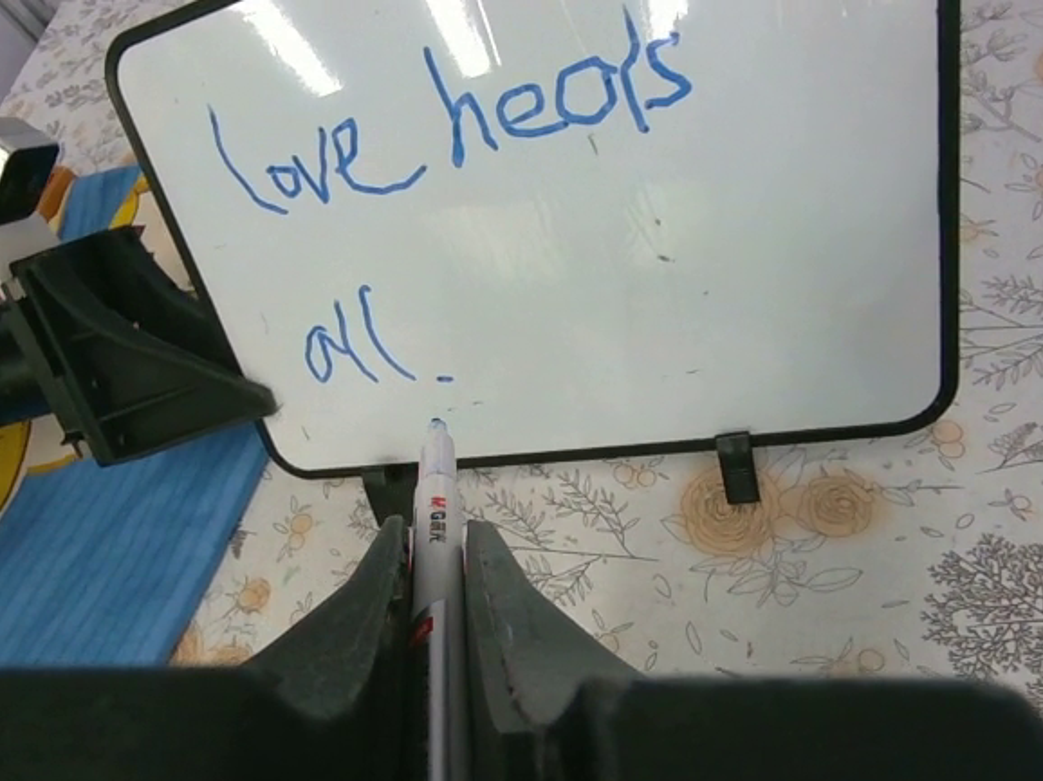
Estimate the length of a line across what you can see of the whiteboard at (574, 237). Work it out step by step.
Real size ≈ 30.0 cm
Endpoints: (175, 237), (951, 237)
Size in the image = 951 - 175 = 776 px
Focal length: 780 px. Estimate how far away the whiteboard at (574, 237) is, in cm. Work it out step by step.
Distance = focal length · real size / size in the image = 780 · 30.0 / 776 = 30.2 cm
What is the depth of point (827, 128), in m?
0.244
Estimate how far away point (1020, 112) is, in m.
0.353
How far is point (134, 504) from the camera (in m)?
0.446
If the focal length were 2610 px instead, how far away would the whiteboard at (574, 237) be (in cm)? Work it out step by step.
Distance = focal length · real size / size in the image = 2610 · 30.0 / 776 = 100.9 cm
